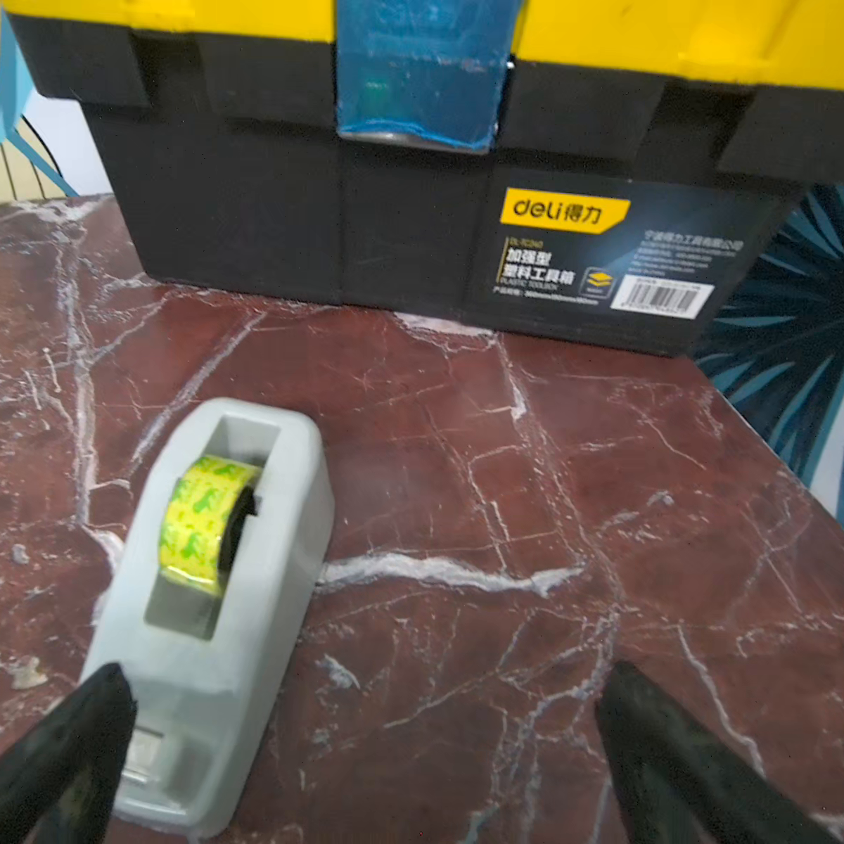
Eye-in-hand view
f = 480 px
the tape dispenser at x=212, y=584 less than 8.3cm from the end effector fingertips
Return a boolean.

true

